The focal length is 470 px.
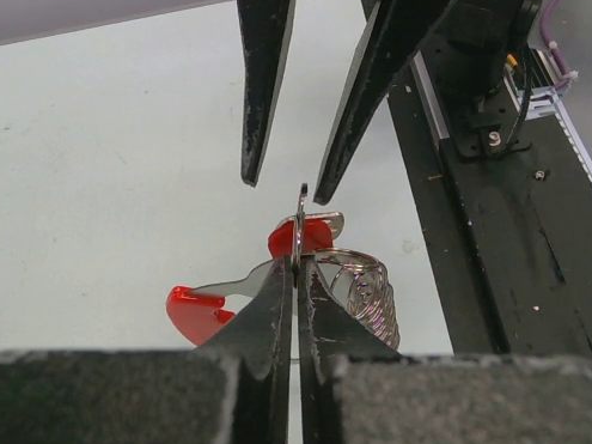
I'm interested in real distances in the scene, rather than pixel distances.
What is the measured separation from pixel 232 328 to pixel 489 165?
0.415 metres

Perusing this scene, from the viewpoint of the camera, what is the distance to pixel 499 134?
455 mm

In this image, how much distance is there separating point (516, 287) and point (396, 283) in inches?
3.87

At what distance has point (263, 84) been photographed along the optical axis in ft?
0.459

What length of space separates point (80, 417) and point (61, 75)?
68.1 cm

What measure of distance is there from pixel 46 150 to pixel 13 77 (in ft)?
0.522

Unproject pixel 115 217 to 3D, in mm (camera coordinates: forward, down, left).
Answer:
(486, -5, 188)

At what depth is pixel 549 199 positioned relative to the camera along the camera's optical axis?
0.421 metres

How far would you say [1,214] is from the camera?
1.672ft

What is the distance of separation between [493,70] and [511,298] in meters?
0.219

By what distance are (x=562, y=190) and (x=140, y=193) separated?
0.417 meters

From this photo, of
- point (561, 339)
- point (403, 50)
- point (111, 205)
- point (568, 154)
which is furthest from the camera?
point (111, 205)

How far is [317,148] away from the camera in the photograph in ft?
1.619

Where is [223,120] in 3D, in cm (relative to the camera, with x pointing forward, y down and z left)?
(53.3, -11.6, 8.3)

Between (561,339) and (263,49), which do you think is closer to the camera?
(263,49)

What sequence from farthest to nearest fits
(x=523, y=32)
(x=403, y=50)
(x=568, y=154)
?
(x=568, y=154) → (x=523, y=32) → (x=403, y=50)

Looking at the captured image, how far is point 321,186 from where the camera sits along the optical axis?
0.161 metres

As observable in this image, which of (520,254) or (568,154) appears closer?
(520,254)

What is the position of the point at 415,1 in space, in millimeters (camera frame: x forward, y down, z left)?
(122, -58, -32)

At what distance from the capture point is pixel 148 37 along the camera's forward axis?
626 mm

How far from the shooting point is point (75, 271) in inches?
18.14

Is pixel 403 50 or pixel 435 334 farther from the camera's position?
pixel 435 334

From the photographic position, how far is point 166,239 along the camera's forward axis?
464 millimetres
